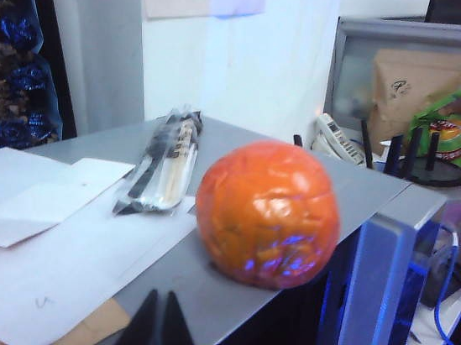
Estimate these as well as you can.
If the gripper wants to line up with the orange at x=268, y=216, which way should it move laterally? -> right
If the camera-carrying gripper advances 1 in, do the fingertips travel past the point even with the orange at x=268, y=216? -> No.
